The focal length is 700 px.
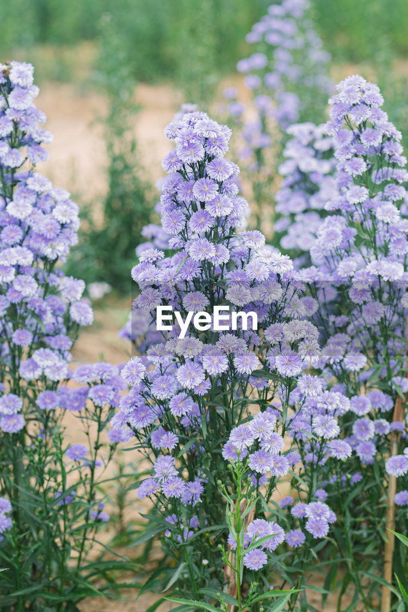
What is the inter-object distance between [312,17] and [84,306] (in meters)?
4.42

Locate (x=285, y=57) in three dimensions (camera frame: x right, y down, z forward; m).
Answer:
(0.67, -2.03, 5.77)

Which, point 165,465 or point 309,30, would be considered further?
point 309,30

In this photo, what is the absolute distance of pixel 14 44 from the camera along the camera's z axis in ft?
37.9

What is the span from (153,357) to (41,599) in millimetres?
1041

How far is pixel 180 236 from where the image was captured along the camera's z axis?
1.84 meters

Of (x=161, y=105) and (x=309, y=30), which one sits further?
(x=161, y=105)

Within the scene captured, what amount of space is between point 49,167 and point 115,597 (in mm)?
5759

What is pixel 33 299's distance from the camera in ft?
7.24

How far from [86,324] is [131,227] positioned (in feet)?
11.2

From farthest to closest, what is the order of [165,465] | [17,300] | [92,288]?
[92,288] > [17,300] > [165,465]

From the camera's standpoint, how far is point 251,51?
495 inches

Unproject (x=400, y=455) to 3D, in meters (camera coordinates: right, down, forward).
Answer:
(0.61, 0.46, 2.17)

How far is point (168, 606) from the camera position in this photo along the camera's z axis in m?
2.63

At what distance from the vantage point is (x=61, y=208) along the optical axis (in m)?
2.24

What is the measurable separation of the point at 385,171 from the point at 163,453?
3.67 feet

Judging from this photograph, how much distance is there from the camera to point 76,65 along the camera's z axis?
1218 centimetres

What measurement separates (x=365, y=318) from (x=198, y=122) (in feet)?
2.62

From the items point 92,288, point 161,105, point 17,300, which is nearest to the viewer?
point 17,300

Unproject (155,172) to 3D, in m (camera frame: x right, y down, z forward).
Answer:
(-0.50, -1.36, 7.15)

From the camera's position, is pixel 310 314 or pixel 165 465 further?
pixel 310 314

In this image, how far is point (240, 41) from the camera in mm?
12328

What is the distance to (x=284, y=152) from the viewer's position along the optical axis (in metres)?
3.03
